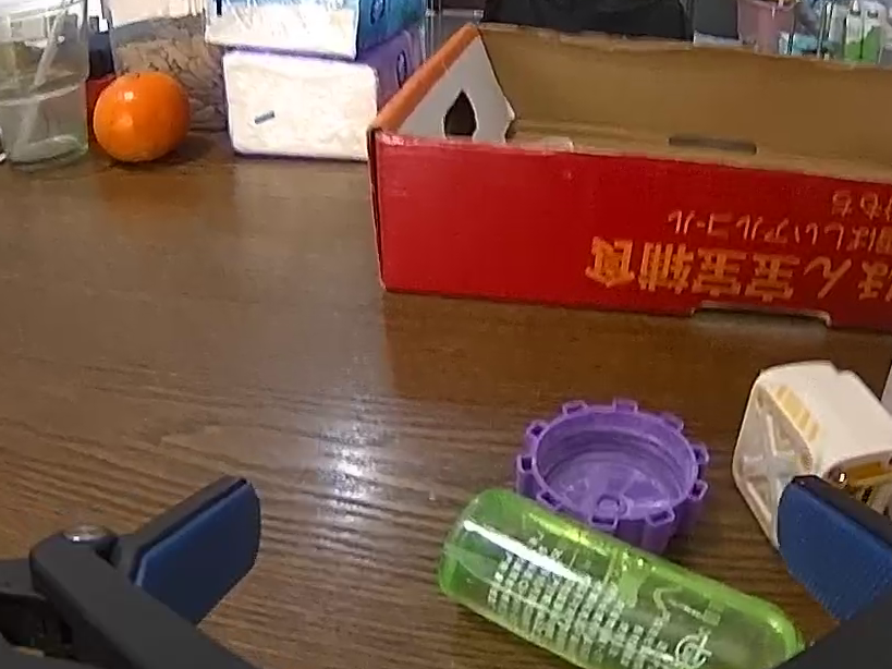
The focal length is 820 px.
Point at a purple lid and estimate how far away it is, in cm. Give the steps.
Location: (619, 469)
Opposite edges: (526, 431), (704, 500)
Apparent size = sqrt((704 - 526)^2 + (500 - 431)^2) = 191 px
True size ≈ 5.5 cm
Depth = focal length * true size / apparent size = 820 * 5.5 / 191 = 23.6 cm
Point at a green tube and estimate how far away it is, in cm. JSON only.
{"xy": [673, 635], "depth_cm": 16.7}
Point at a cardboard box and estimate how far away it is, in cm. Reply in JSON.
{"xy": [539, 168], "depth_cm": 30.9}
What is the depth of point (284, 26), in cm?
45.1
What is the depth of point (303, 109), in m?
0.470
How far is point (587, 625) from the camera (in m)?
0.174
